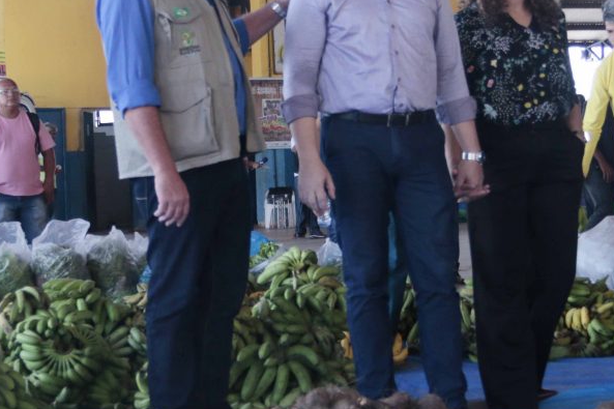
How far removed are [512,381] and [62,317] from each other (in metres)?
1.89

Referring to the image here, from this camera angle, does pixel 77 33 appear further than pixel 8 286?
Yes

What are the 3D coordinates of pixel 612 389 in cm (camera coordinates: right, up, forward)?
(120, -73, 506)

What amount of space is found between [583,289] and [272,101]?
1132cm

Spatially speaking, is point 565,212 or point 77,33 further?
point 77,33

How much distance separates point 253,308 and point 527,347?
4.24ft

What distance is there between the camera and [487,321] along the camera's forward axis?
4543mm

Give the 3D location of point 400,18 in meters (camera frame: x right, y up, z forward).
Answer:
(0.30, 0.59, 4.16)

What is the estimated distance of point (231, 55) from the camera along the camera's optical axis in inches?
163

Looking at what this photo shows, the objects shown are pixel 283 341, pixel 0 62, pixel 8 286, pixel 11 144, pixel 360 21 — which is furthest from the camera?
pixel 0 62

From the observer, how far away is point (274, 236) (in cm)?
1757

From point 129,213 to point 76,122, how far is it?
1.63 m

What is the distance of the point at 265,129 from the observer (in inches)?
677

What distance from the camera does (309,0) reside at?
4.14 metres

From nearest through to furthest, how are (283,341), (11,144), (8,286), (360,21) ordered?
(360,21), (283,341), (8,286), (11,144)

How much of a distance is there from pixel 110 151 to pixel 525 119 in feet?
52.5

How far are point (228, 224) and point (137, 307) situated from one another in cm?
164

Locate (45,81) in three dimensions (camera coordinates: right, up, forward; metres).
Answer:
(-4.05, 1.90, 20.33)

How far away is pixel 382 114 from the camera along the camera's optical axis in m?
4.12

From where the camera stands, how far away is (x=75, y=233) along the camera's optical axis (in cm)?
768

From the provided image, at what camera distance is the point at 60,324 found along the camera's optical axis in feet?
17.3

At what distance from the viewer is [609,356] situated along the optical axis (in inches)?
248

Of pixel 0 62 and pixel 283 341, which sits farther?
pixel 0 62
